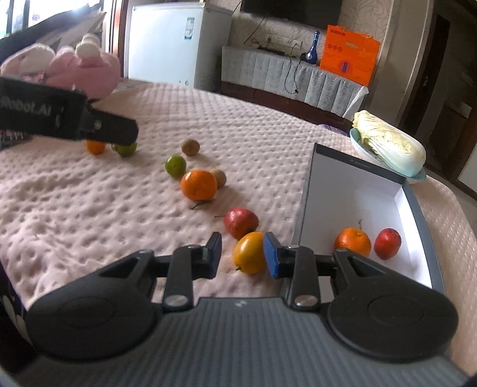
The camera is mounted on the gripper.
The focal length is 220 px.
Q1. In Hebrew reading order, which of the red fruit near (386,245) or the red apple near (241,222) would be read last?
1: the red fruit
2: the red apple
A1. 2

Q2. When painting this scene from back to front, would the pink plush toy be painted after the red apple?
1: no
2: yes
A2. 1

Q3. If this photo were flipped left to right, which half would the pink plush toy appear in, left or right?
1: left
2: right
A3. 2

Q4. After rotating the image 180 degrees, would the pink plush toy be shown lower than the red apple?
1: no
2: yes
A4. 2

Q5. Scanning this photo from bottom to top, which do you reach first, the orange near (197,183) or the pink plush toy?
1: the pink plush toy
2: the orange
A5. 2

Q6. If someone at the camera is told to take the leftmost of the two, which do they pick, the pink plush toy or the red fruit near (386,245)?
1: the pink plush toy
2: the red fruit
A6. 1

